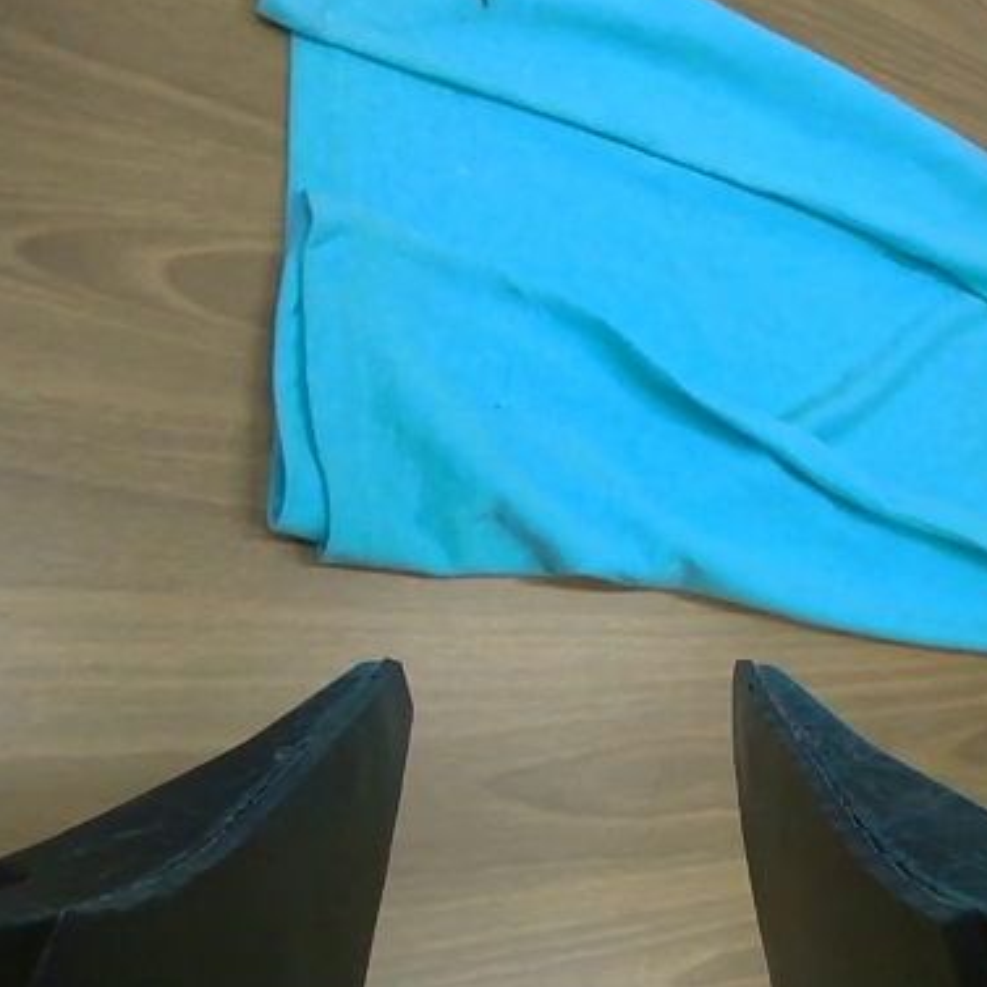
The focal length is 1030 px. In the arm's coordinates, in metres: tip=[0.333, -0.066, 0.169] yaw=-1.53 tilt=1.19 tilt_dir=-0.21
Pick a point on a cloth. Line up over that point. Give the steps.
Cloth: at (650, 305)
Where the gripper would land: (286, 744)
Gap right in the picture ≈ 0.119 m
Gap up in the picture ≈ 0.161 m
Picture right, in the arm's axes = (cos(yaw), sin(yaw)) = (cos(-1.53), sin(-1.53)) = (0.041, -0.999)
Picture up, in the arm's axes = (-sin(yaw), cos(yaw)) = (0.999, 0.041)
Move = gap right * picture right + gap up * picture up = 0.119 * (0.041, -0.999) + 0.161 * (0.999, 0.041) = (0.166, -0.112) m
Goal = tip + move = (0.333, -0.066) + (0.166, -0.112) = (0.499, -0.178) m
Length of the move = sqrt(0.166^2 + (-0.112)^2) = 0.200 m
Lined up already (within 0.02 m)? 0.200 >= 0.02, so no
